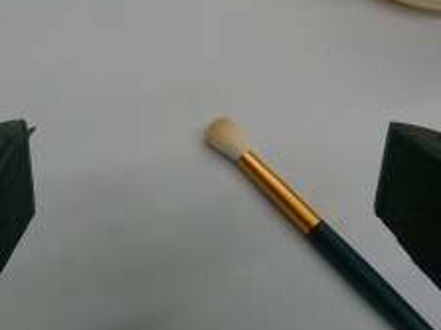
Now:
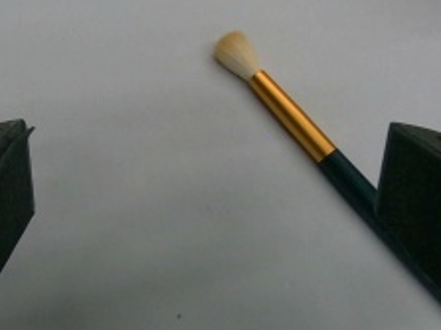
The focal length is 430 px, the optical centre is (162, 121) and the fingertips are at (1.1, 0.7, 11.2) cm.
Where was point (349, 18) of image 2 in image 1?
[326, 96]
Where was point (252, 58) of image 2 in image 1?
[239, 140]
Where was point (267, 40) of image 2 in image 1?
[254, 124]
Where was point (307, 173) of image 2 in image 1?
[297, 245]
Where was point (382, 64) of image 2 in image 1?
[361, 135]
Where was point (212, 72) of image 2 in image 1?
[203, 154]
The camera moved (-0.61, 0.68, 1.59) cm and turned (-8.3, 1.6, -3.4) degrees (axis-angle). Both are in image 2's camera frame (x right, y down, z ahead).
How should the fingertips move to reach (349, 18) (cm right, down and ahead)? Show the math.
Match in image 1: (326, 96)
Lens distortion: small
Corrected for the turn = (326, 96) rotated by (8.3, -1.6, 3.4) degrees = (318, 43)
Shift in x = 318 - 349 = -31 px
Pixels from centre = 318 - 162 = 156 px
Depth = (focal length * move right - pixels from centre * move ahead) / shift = (430 * (-0.61) - 156 * 1.59) / (-31) = (-262.3 - 248.04) / (-31) = -510.34 / (-31) = 16.5 cm
Right of the camera = (x - centre x) * depth / focal length = (349 - 162) * 16.5 / 430 = 7.2 cm
Down from the camera = (y - centre y) * depth / focal length = (18 - 121) * 16.5 / 430 = -4.0 cm
From the fingertips = (right, down, depth) - fingertips = (7.2, -4.0, 16.5) - (1.1, 0.7, 11.2) = (6.1, -4.7, 5.3) cm
If I closed now, would that point be between the fingertips? no
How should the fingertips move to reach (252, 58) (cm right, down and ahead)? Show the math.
Match in image 1: (239, 140)
Lens distortion: small
Corrected for the turn = (239, 140) rotated by (8.3, -1.6, 3.4) degrees = (227, 82)
Shift in x = 227 - 252 = -25 px
Pixels from centre = 227 - 162 = 65 px
Depth = (focal length * move right - pixels from centre * move ahead) / shift = (430 * (-0.61) - 65 * 1.59) / (-25) = (-262.3 - 103.35) / (-25) = -365.65 / (-25) = 14.6 cm
Right of the camera = (x - centre x) * depth / focal length = (252 - 162) * 14.6 / 430 = 3.1 cm
Down from the camera = (y - centre y) * depth / focal length = (58 - 121) * 14.6 / 430 = -2.1 cm
From the fingertips = (right, down, depth) - fingertips = (3.1, -2.1, 14.6) - (1.1, 0.7, 11.2) = (2.0, -2.8, 3.4) cm
If I closed now, would that point be between the fingertips? no
